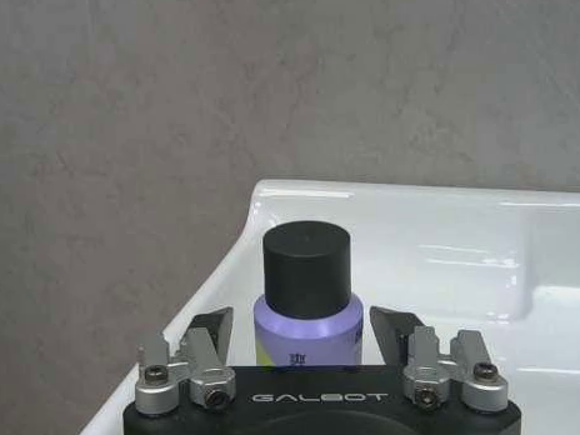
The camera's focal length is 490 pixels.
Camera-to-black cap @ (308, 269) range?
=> 17.3 centimeters
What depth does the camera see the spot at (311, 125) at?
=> 39.9 centimeters
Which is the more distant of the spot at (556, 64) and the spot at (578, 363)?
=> the spot at (556, 64)
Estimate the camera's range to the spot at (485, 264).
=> 35.1 centimeters
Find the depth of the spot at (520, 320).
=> 33.2 centimeters
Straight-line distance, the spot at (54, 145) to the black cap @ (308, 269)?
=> 38.3 centimeters
